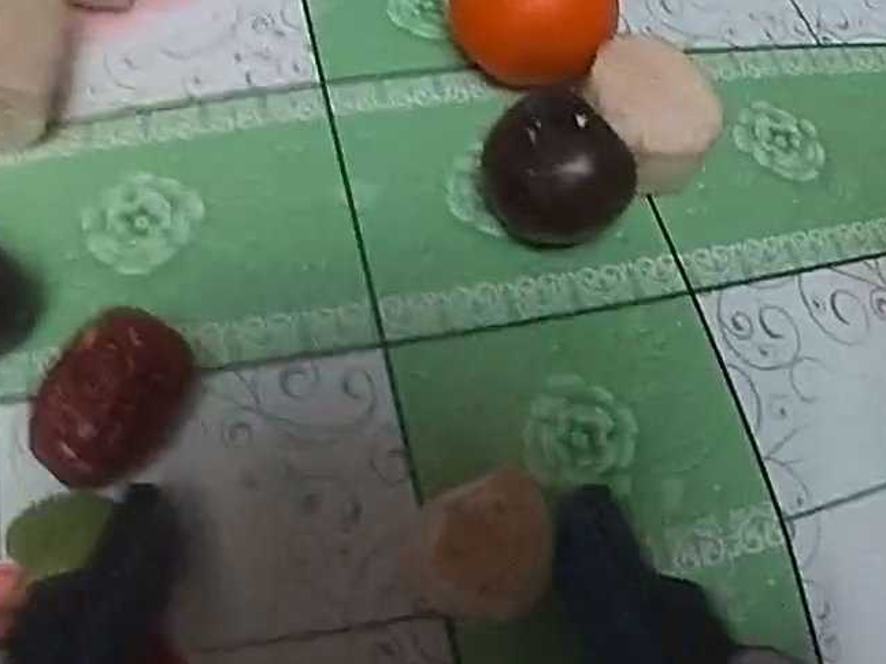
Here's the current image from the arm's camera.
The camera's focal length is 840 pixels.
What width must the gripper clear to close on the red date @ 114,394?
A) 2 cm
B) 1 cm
A
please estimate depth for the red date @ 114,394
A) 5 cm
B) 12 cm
B
